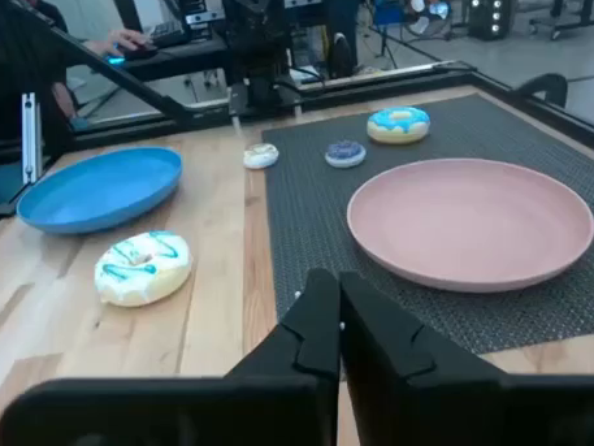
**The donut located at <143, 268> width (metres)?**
0.079

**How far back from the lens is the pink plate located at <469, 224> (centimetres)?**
38.1

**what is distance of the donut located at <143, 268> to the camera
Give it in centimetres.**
34.9

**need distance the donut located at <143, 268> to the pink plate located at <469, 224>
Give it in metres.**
0.287

